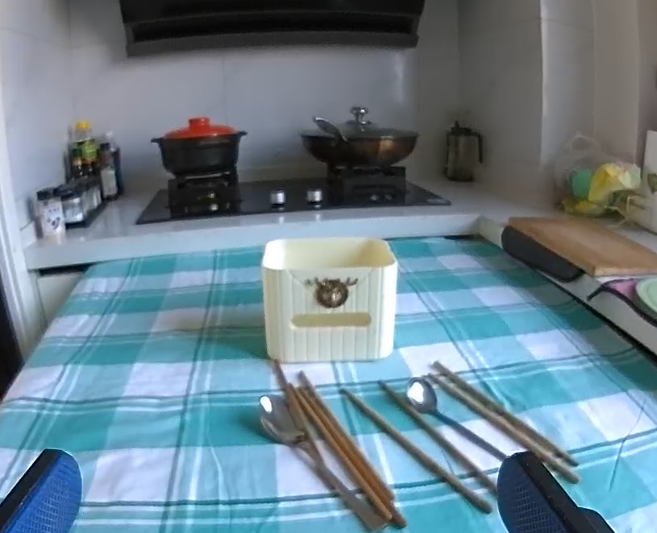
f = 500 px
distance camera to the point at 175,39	130.4 cm.
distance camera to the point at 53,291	98.4 cm.
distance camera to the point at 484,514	36.9 cm.
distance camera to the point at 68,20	126.8 cm.
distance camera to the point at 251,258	100.4 cm.
